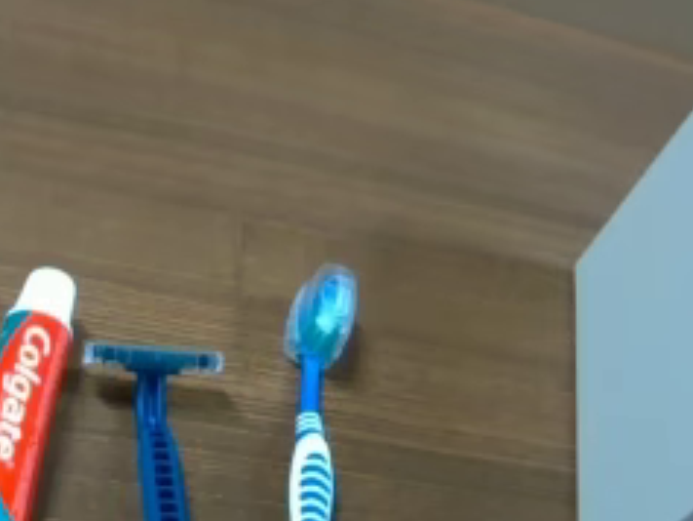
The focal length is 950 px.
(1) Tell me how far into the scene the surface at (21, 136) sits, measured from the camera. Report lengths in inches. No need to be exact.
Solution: 15 in, roughly.
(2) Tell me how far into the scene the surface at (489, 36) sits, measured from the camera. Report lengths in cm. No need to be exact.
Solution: I'd estimate 61 cm.
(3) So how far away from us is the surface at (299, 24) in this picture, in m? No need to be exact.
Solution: About 0.53 m.
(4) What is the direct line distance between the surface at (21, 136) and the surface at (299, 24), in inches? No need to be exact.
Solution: That's roughly 8 in.
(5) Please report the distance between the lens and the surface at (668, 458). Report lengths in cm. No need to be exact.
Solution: 29 cm or so.
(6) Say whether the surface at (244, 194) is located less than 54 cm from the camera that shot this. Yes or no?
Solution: Yes
